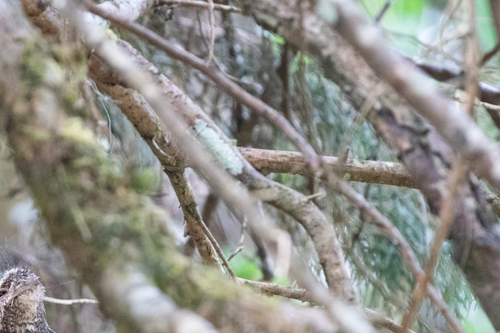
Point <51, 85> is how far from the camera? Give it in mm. 781 mm.
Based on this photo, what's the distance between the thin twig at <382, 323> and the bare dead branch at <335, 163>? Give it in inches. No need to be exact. 6 in.
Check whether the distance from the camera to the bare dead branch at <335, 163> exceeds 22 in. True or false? True.
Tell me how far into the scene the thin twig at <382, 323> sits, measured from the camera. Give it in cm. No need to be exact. 104 cm.
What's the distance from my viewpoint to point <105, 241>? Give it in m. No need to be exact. 0.74 m.
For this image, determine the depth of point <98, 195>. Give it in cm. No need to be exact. 76 cm.
